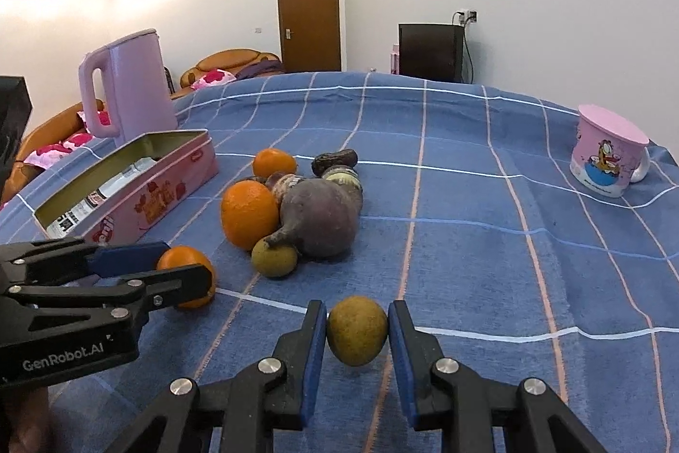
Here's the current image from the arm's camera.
Is the right half of the image free of the lilac kettle at (138, 104)? Format: JSON
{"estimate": "yes"}
If the camera pans right, does the lilac kettle at (138, 104) leave the frame later or earlier than whatever is at the centre right now? Format: JSON
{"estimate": "earlier"}
If the lilac kettle at (138, 104) were moved to exactly where the small yellow-green round fruit at (274, 262) is, would it look bigger in the photo? Format: JSON
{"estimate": "yes"}
Turn the image a quarter turn anticlockwise: which of the small yellow-green round fruit at (274, 262) or the lilac kettle at (138, 104) is then nearer the left-hand edge? Format: JSON
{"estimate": "the lilac kettle"}
